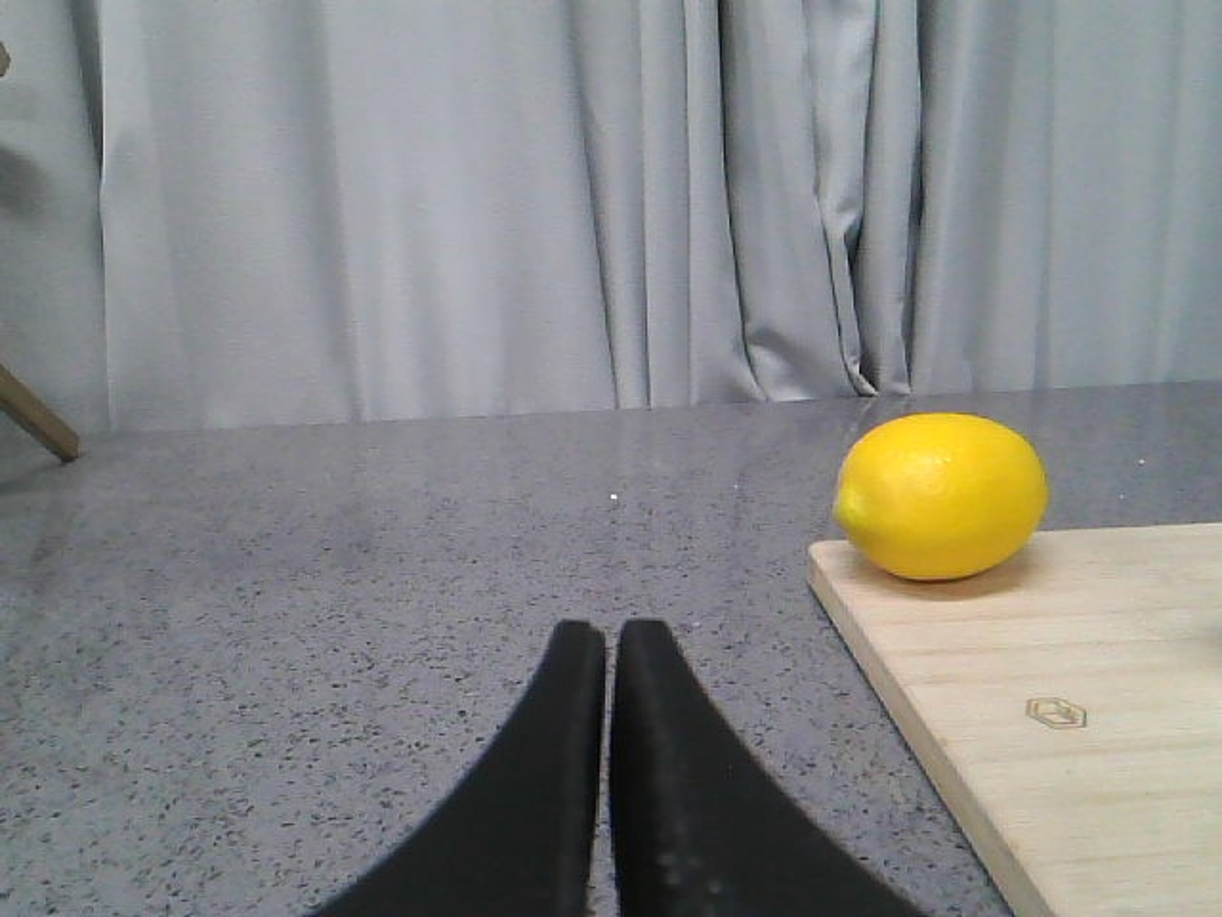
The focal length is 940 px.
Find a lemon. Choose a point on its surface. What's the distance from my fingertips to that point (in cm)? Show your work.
Where the fingertips would meet: at (608, 687), depth ≈ 11.6 cm
Lemon: at (944, 495), depth ≈ 34.1 cm
Forward = object depth − fingertip depth = 34.1 − 11.6 = 22.5 cm
Right of the fingertips ≈ 12.0 cm
Down from the fingertips ≈ -0.6 cm
Total distance = √(forward² + right² + down²) = √(22.5² + 12.0² + (-0.6)²) = 25.5 cm
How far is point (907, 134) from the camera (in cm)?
67.9
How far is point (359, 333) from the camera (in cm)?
71.7
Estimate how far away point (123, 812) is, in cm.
28.2
